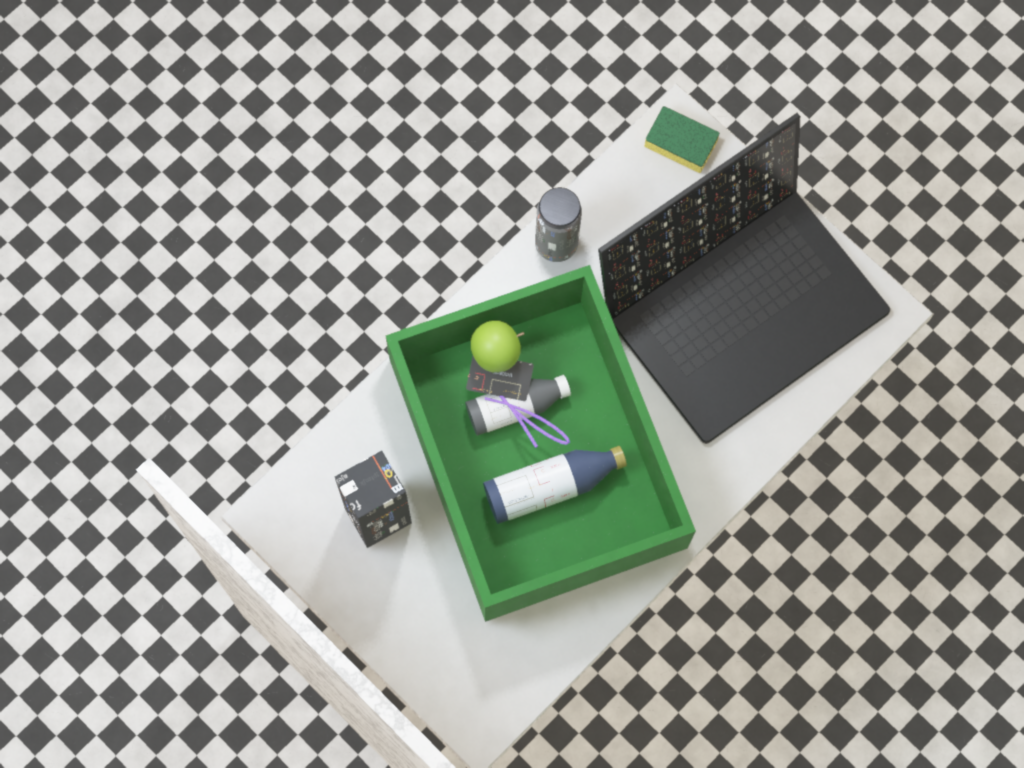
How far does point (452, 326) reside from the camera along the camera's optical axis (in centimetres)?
281.6

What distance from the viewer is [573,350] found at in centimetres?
290.9

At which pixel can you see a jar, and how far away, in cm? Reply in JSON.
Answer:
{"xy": [558, 224], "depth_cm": 280.5}

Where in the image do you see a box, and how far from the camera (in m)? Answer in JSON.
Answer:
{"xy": [374, 498], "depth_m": 2.645}

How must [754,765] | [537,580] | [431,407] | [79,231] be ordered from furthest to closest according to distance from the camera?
[79,231] > [754,765] > [431,407] > [537,580]

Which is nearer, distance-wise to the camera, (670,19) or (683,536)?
(683,536)

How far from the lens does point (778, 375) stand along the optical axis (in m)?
2.89

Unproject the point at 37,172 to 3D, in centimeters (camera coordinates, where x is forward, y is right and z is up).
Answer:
(370.9, -86.3, 38.5)

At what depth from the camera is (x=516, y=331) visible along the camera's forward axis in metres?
2.92

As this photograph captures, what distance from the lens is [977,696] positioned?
3467 millimetres

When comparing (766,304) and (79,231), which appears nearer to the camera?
(766,304)

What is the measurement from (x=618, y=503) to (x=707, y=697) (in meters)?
0.74

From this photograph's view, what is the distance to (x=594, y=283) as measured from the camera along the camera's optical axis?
2.81 m

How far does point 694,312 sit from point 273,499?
654 millimetres

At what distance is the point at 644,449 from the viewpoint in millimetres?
2821

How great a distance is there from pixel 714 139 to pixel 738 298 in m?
0.24

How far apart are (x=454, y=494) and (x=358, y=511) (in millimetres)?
241

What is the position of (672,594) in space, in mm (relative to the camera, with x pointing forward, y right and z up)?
(3509, 276, -362)

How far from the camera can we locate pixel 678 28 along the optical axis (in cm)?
379.9
